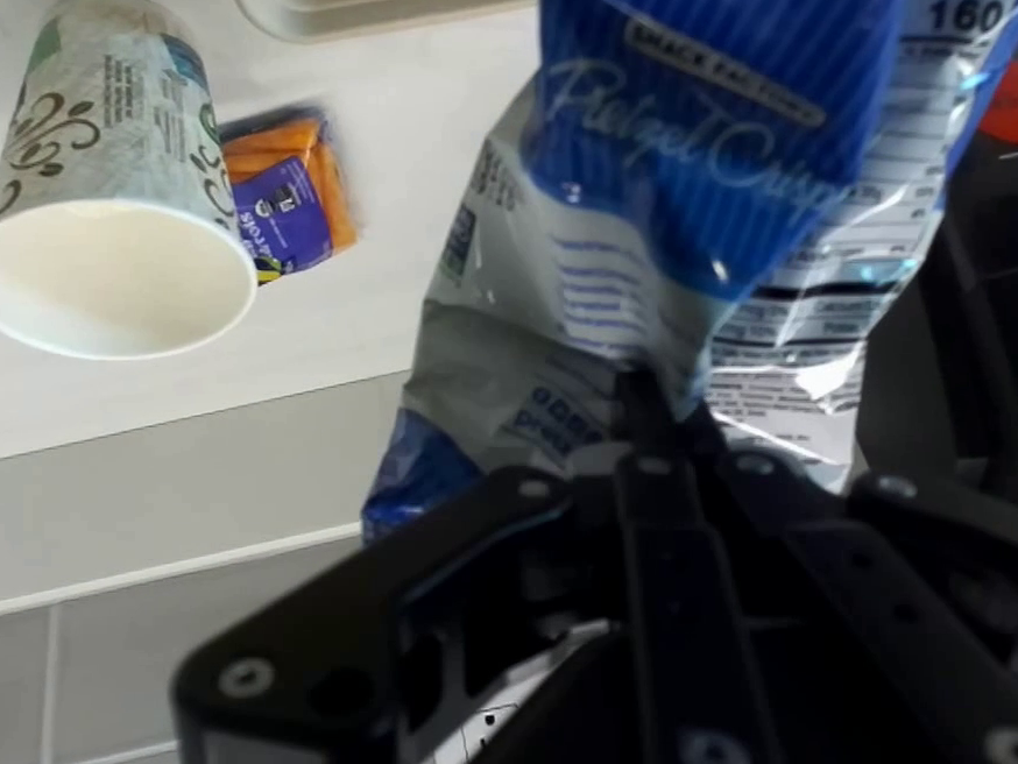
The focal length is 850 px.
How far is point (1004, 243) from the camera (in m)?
0.34
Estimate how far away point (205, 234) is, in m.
0.31
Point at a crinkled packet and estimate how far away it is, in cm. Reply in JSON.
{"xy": [699, 218], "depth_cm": 12.9}
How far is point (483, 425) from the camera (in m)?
0.16
